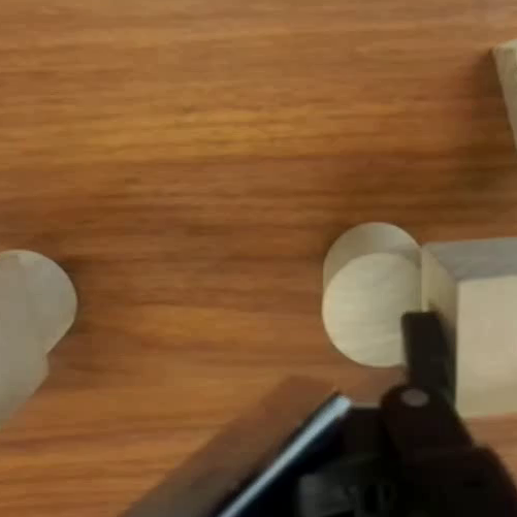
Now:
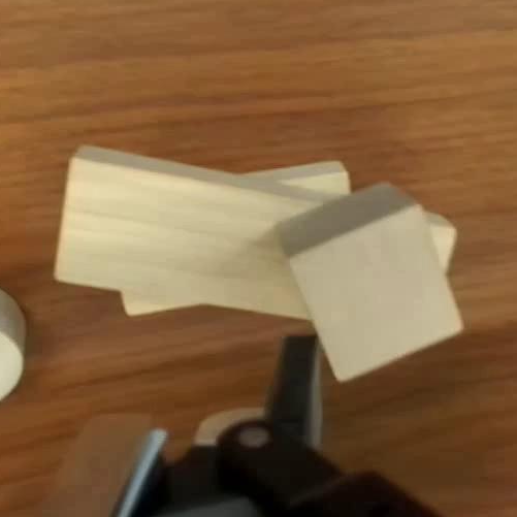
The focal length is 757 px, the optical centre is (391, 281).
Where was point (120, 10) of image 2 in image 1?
out of view
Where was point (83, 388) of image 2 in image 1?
out of view
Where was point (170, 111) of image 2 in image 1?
out of view
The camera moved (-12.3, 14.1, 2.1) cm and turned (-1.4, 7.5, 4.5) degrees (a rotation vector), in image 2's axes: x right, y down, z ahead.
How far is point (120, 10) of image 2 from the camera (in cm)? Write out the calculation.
Match in image 1: out of view, so can't triangulate
Depth by eye ≈ 17.7 cm
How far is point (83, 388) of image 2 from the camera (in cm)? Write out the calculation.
Match in image 1: out of view, so can't triangulate
Depth by eye ≈ 20.8 cm
